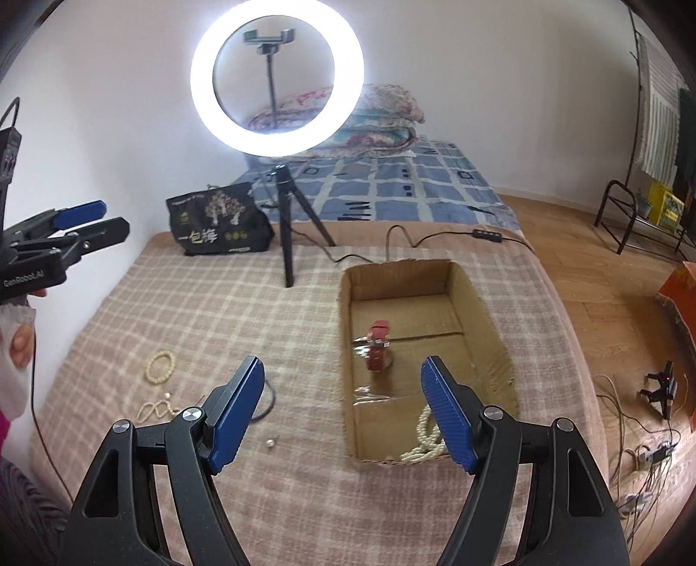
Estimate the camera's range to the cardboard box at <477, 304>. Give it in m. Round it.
It's about 0.30 metres away.
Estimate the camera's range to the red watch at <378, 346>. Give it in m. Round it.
It's about 0.28 metres away.
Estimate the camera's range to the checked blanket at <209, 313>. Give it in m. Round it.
It's about 0.42 metres away.
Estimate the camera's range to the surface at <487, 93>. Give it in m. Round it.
It's about 1.03 metres away.
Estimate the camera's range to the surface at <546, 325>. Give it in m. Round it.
It's about 0.32 metres away.
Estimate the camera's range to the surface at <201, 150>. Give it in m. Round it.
It's about 0.78 metres away.
